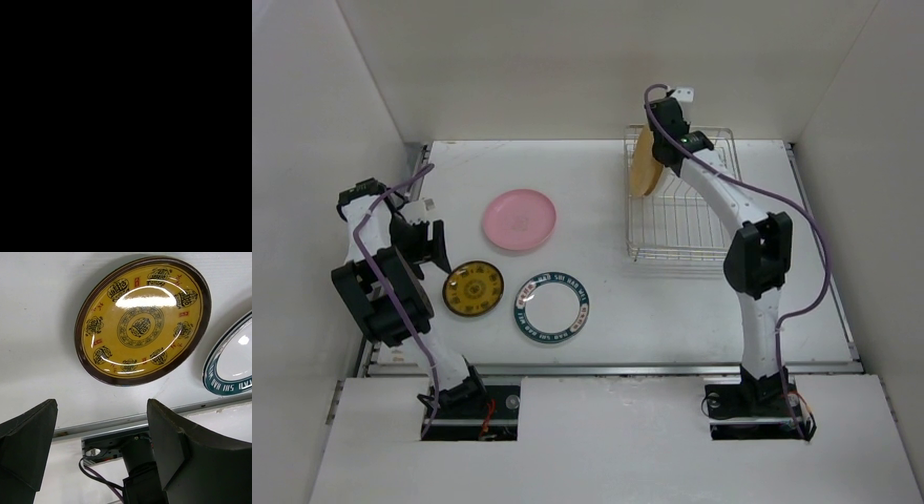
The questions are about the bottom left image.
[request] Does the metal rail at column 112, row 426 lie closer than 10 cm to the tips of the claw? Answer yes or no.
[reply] No
